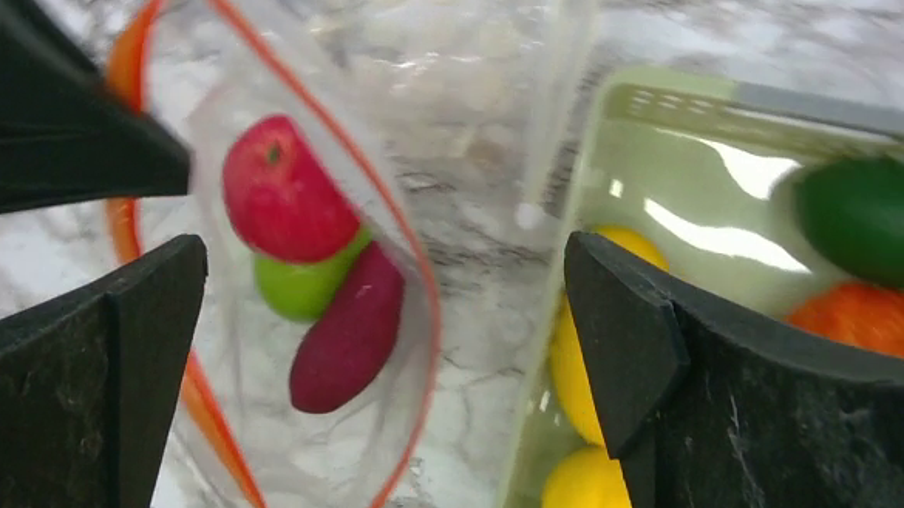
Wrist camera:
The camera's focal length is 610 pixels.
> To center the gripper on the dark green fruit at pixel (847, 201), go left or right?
right
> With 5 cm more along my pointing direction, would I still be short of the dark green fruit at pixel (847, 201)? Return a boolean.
true
